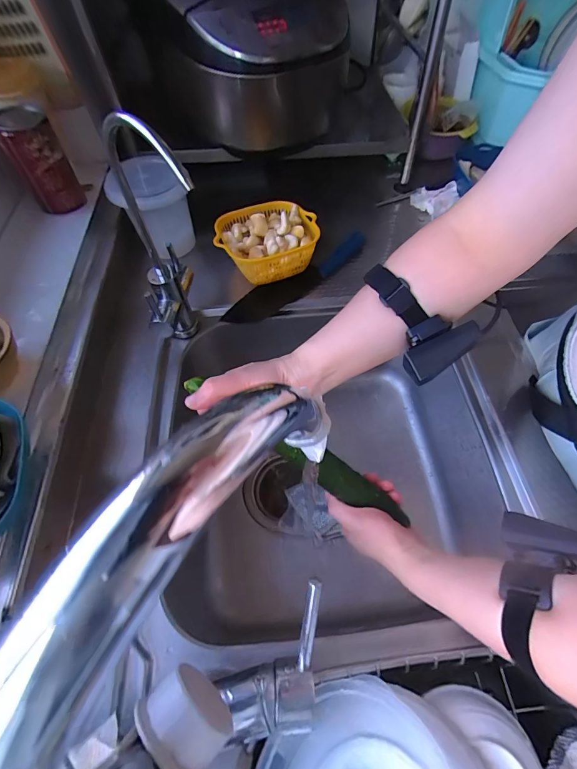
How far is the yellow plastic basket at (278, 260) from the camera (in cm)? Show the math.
Opposite edges: (213, 238), (320, 238)
Actual span parallel to the image plane ~ 16.6 cm
Span in the image = 320 - 213 = 107 px
Focal length ~ 360 px
Distance from the camera = focal length * actual span / span in the image = 360 * 16.6 / 107 = 55.9 cm
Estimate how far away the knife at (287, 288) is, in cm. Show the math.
Opposite edges: (220, 320), (365, 240)
Actual span parallel to the image plane ~ 26.3 cm
Span in the image = sqrt((365 - 220)**2 + (320 - 240)**2) = 166 px
Distance from the camera = focal length * actual span / span in the image = 360 * 26.3 / 166 = 57.0 cm
